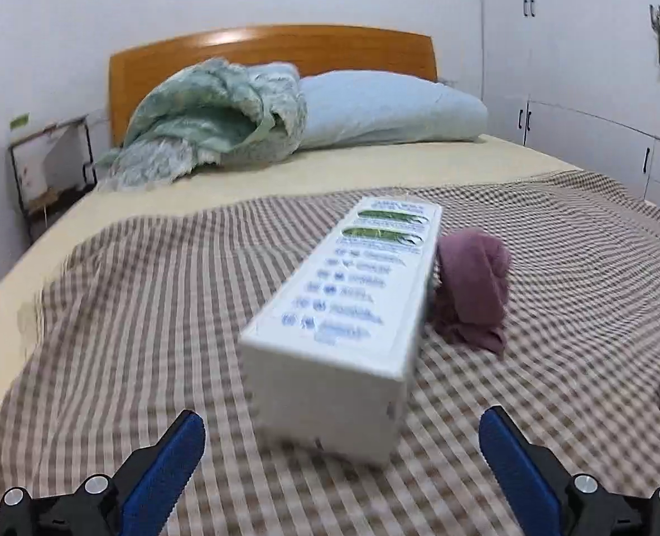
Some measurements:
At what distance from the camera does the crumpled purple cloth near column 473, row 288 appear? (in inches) 8.2 in
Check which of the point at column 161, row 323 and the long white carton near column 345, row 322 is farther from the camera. The point at column 161, row 323
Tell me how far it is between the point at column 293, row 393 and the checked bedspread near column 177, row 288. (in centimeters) 21.5 cm
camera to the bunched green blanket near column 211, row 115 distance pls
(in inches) 30.7 in
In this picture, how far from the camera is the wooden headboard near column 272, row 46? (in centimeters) 143.0 cm
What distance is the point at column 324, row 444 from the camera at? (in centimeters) 14.8 cm
